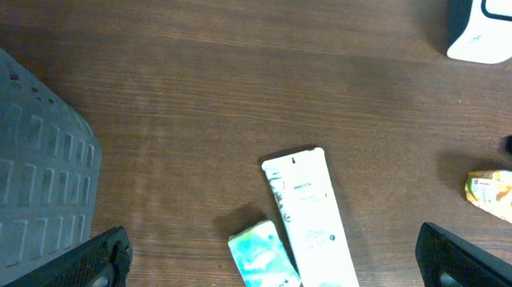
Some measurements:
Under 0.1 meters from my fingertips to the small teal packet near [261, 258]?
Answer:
no
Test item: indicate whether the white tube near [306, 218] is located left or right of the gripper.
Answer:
Right, as far as I can tell.
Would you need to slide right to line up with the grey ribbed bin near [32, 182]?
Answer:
no
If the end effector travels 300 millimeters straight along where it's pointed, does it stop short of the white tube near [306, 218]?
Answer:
no
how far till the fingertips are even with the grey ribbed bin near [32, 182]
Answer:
3.8 inches ahead.
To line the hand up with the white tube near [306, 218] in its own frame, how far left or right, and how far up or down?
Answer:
The sideways and vertical offset from the gripper's axis to the white tube near [306, 218] is 1.3 inches to the right and 5.8 inches down.
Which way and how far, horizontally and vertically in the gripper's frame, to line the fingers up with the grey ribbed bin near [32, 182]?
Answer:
Shift 6.7 inches to the left and 1.7 inches down.
